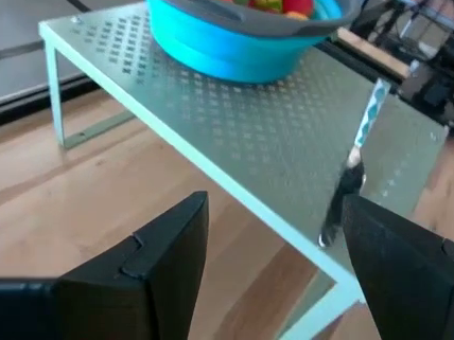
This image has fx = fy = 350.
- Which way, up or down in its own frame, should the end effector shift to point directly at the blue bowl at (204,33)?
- Up
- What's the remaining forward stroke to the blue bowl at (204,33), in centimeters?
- Approximately 15.3 centimeters
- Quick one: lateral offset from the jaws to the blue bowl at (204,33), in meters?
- Left: 0.037 meters
